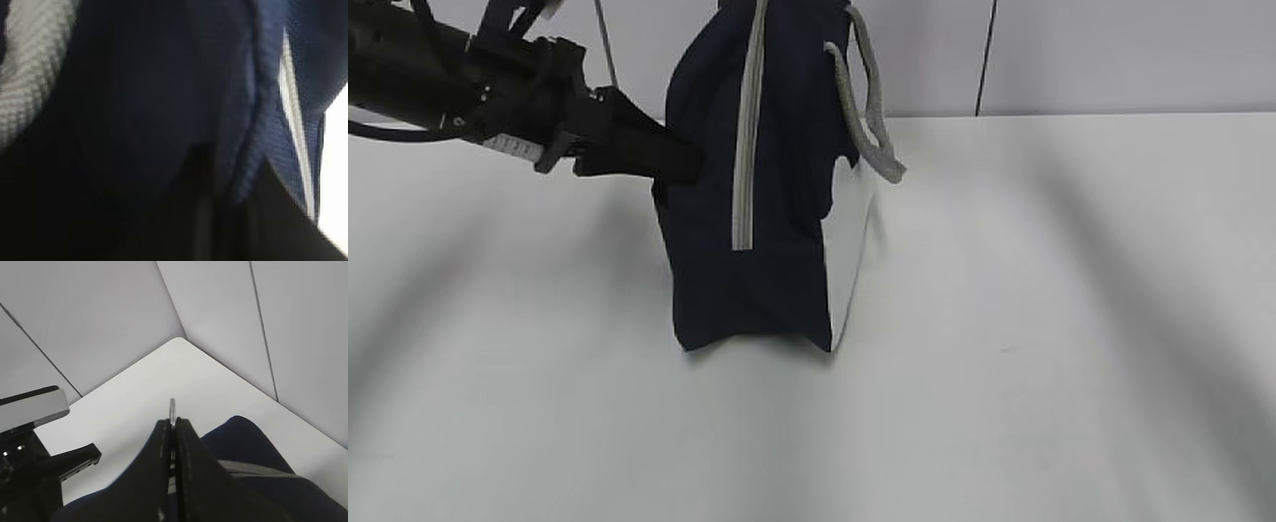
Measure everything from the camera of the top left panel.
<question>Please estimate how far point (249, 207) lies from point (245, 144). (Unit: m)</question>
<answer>~0.012 m</answer>
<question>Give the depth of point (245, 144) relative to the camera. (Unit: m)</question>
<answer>It's 0.100 m away.</answer>
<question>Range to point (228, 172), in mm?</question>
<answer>Estimated at 104 mm.</answer>
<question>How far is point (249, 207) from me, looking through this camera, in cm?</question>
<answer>Looks like 9.3 cm.</answer>
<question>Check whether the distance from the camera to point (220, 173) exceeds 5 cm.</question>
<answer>Yes</answer>
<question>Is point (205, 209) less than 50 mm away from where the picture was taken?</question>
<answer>No</answer>
